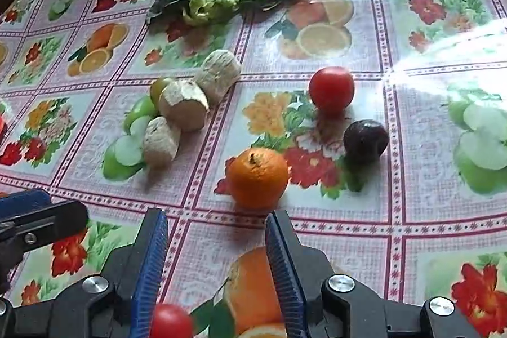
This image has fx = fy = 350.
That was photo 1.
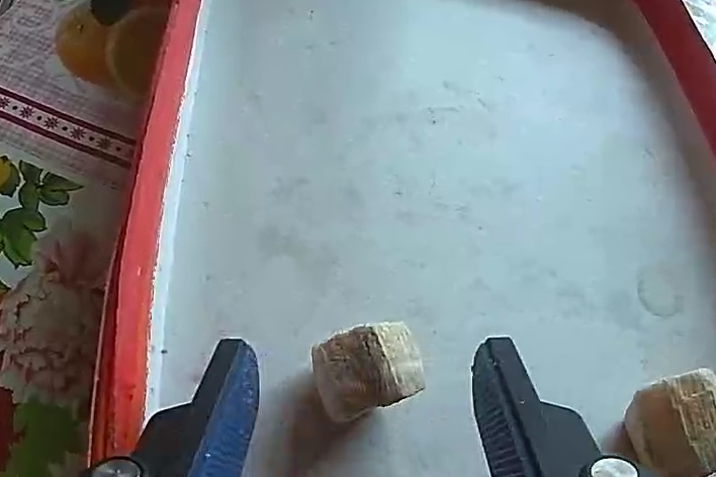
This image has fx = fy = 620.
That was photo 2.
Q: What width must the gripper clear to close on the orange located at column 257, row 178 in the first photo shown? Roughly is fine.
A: 4 cm
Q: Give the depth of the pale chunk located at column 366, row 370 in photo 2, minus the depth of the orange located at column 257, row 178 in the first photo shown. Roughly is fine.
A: -6 cm
